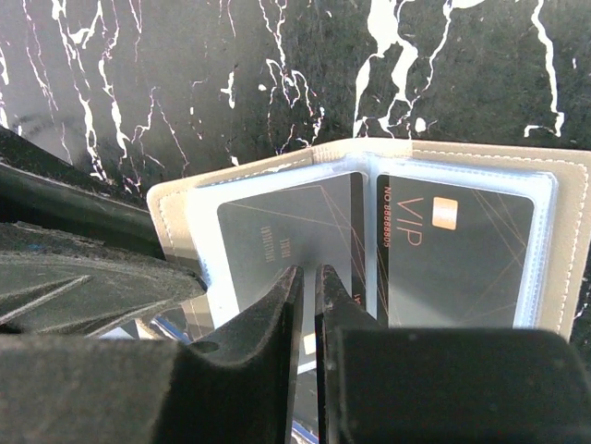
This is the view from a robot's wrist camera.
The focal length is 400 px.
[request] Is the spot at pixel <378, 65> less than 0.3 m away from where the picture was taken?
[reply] yes
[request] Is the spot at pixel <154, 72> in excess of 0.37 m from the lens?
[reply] no
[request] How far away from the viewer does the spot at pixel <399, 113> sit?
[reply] 0.141 m
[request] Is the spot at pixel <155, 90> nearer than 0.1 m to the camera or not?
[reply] no
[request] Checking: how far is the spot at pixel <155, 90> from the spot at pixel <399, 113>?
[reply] 0.139 m
